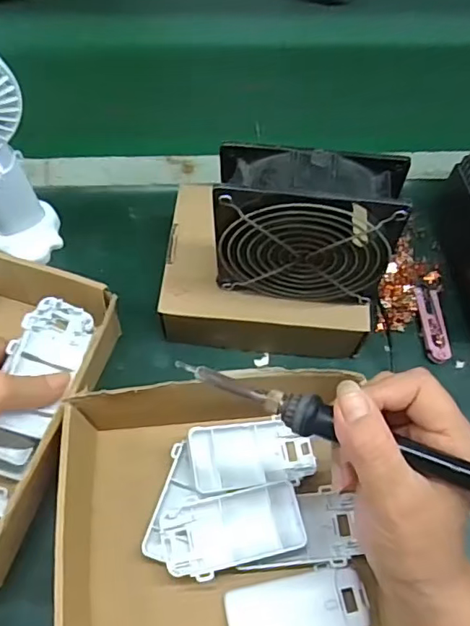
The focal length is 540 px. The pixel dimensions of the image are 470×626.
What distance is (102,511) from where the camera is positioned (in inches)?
15.44

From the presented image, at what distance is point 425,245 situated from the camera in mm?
521

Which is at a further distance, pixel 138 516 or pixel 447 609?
pixel 138 516

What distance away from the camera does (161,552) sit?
0.368 meters

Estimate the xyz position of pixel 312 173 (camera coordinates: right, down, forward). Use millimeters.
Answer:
(47, -85, 330)

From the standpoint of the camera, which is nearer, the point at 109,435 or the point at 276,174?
the point at 276,174

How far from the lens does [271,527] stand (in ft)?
1.212

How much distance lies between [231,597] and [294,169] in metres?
0.284

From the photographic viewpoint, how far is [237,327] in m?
0.447

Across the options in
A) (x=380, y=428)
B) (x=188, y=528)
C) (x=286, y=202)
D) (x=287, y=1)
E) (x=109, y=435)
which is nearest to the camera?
(x=380, y=428)

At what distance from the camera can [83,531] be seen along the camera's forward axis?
0.385 metres

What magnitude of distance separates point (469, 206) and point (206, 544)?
34.3 centimetres

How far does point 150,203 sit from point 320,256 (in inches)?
8.53

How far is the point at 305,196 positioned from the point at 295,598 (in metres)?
0.263

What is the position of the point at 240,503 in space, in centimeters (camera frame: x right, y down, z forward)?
(0.4, 13.2, 37.6)

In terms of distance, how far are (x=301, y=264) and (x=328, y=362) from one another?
12.2 centimetres

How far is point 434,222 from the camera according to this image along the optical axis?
0.510 metres

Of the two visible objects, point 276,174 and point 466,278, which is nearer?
point 276,174

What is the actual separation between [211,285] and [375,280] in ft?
0.410

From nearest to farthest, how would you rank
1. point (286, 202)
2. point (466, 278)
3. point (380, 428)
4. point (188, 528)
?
point (380, 428), point (286, 202), point (188, 528), point (466, 278)

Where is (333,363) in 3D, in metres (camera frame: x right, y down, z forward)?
(0.085, 0.043, 0.466)

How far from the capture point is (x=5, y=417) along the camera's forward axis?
369 mm

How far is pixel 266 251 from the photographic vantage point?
14.76 inches
